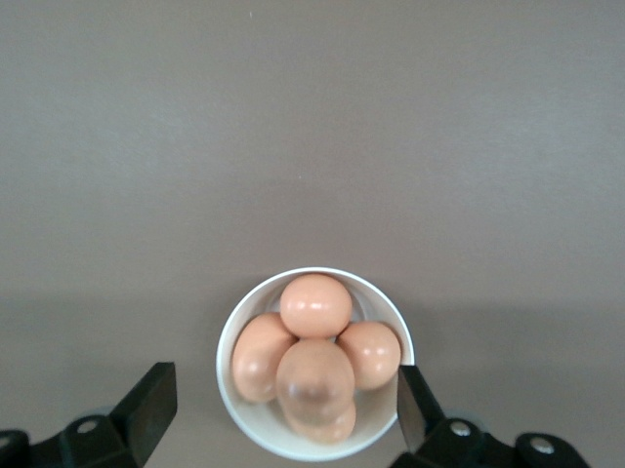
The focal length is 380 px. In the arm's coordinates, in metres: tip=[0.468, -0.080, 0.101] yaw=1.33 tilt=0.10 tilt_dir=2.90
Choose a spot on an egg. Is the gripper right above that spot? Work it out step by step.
Egg: at (264, 341)
Where the gripper would land: (295, 337)
Error right in the picture ≈ -0.020 m
Error up in the picture ≈ -0.006 m
Picture right, in the arm's axes = (cos(yaw), sin(yaw)) = (cos(1.33), sin(1.33)) = (0.238, 0.971)
Picture up, in the arm's axes = (-sin(yaw), cos(yaw)) = (-0.971, 0.238)
Move = error right × picture right + error up × picture up = -0.020 × (0.238, 0.971) + (-0.006) × (-0.971, 0.238) = (0.001, -0.021) m
New position = tip + move = (0.468, -0.080) + (0.001, -0.021) = (0.469, -0.101) m
Length of the move = √(0.001² + (-0.021)²) = 0.021 m
Lined up (within 0.02 m)? 0.021 ≥ 0.02, so no
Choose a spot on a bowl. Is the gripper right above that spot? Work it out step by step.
Bowl: at (261, 421)
Where the gripper would land: (295, 337)
Error right in the picture ≈ -0.023 m
Error up in the picture ≈ -0.058 m
Picture right, in the arm's axes = (cos(yaw), sin(yaw)) = (cos(1.33), sin(1.33)) = (0.238, 0.971)
Picture up, in the arm's axes = (-sin(yaw), cos(yaw)) = (-0.971, 0.238)
Move = error right × picture right + error up × picture up = -0.023 × (0.238, 0.971) + (-0.058) × (-0.971, 0.238) = (0.051, -0.036) m
New position = tip + move = (0.468, -0.080) + (0.051, -0.036) = (0.519, -0.116) m
Length of the move = √(0.051² + (-0.036)²) = 0.062 m
Lined up (within 0.02 m)? 0.062 ≥ 0.02, so no
